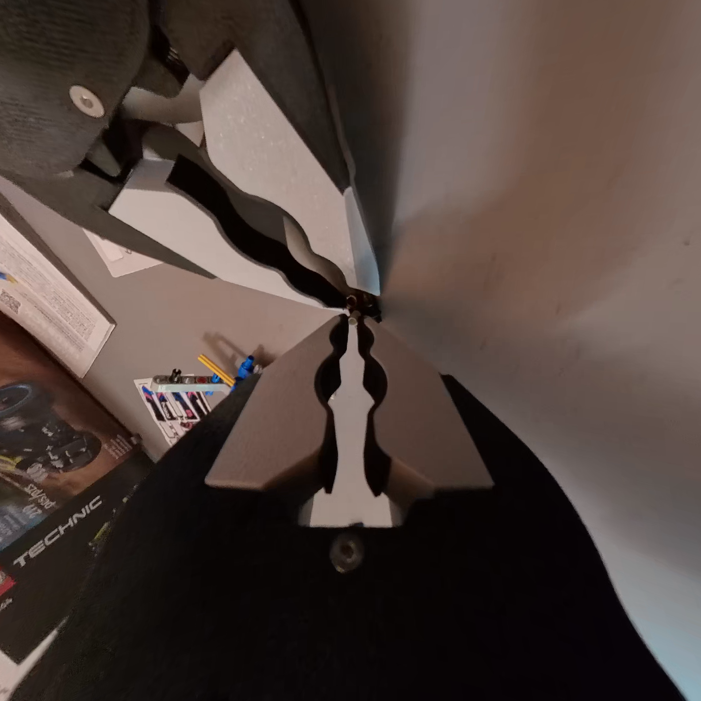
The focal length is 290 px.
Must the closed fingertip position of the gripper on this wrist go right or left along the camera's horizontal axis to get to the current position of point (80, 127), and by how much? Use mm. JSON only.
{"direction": "left", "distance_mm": 65}

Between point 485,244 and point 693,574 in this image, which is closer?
point 485,244

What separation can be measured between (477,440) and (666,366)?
11.4cm

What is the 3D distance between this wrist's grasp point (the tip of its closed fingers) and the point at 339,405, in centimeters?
6.6

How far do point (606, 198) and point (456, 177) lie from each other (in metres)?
0.055

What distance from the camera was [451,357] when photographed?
155mm

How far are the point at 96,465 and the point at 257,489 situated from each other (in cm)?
30.8

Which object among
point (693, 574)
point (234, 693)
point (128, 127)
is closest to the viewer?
point (234, 693)

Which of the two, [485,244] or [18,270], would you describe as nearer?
[485,244]

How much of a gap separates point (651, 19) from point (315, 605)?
176mm

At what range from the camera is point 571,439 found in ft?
0.494

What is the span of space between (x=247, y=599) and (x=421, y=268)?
134mm

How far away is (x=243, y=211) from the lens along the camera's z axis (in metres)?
0.124

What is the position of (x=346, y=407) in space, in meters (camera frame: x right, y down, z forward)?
(-0.003, 0.038, 0.193)

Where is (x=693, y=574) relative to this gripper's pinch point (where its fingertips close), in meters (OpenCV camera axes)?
(0.183, 0.134, 0.004)

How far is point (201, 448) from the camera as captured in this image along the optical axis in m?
0.072

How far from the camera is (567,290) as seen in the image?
12.5 centimetres

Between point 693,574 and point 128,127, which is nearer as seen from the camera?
point 128,127

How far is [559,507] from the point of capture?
60 mm

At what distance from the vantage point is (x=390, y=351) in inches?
4.24

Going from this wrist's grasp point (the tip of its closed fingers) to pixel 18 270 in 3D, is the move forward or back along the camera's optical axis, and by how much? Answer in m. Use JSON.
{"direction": "forward", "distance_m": 0.088}

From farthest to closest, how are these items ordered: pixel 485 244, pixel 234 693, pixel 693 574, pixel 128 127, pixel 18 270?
pixel 18 270
pixel 693 574
pixel 485 244
pixel 128 127
pixel 234 693

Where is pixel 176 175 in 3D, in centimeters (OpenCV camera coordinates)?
(-5.3, -5.3, 9.0)

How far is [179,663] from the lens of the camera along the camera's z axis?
0.128ft

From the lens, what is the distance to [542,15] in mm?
97

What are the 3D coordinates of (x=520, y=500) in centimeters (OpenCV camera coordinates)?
(3.6, 3.1, 6.2)
